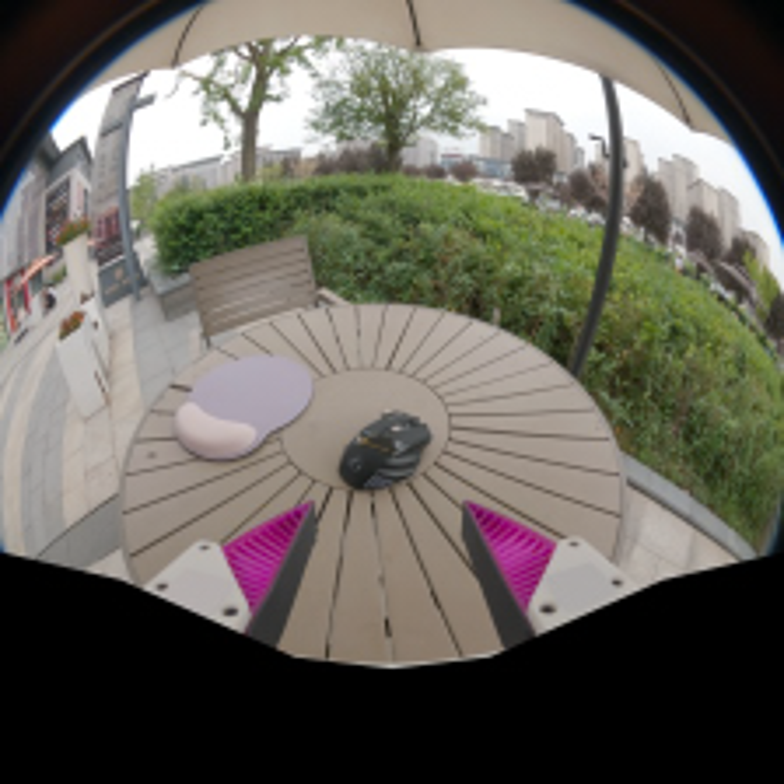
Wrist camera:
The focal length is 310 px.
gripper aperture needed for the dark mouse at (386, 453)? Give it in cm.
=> 8.0
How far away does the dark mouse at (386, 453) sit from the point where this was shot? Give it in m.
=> 0.355
